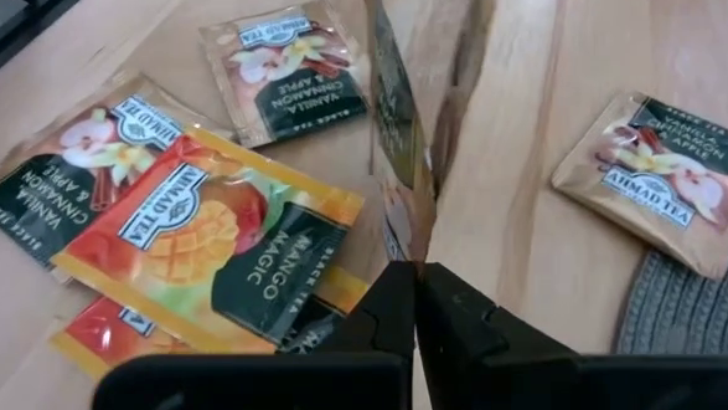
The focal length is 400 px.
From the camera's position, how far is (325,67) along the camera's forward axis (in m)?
0.18

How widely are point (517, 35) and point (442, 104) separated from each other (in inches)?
2.54

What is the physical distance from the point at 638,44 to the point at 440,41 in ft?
0.34

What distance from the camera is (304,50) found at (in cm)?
18.2

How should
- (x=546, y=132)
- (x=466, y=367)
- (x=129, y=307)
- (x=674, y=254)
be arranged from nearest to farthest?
(x=466, y=367), (x=129, y=307), (x=674, y=254), (x=546, y=132)

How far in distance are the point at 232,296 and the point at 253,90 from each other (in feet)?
0.30

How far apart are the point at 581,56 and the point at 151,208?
20.0 cm

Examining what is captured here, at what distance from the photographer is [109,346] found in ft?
0.39

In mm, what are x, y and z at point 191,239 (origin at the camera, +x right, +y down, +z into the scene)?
(-53, 11, 128)

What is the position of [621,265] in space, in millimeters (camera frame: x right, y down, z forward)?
(93, 22, 143)

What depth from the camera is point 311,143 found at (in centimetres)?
16.3

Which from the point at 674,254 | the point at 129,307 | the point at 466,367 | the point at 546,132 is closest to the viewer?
the point at 466,367

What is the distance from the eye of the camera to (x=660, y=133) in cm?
16.7

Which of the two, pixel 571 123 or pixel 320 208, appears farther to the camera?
pixel 571 123

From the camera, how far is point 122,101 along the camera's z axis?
166 mm

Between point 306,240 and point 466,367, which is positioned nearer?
point 466,367

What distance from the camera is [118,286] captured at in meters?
0.12

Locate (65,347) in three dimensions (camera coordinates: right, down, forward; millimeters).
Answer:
(-87, 41, 120)

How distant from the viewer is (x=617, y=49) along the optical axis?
0.20m

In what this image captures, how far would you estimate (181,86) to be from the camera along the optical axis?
17.5 cm

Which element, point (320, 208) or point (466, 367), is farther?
point (320, 208)

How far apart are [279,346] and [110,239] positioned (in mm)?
62

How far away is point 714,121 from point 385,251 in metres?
0.17
